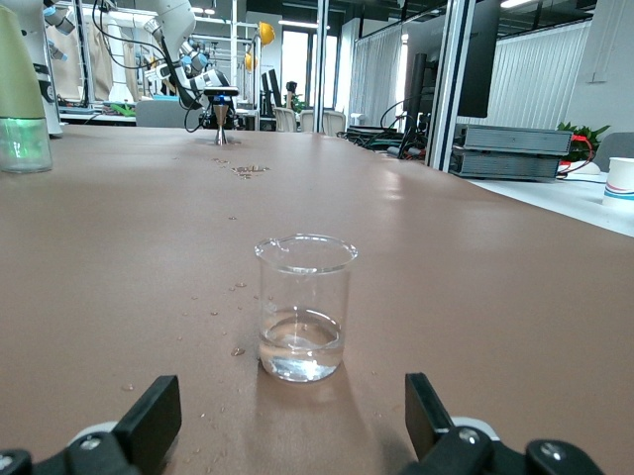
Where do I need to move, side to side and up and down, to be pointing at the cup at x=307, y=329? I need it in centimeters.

The gripper is lined up with the cup at x=307, y=329 once it moves 0.5 centimetres to the right and 1.4 centimetres up.

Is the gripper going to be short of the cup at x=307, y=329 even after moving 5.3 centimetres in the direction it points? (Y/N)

N

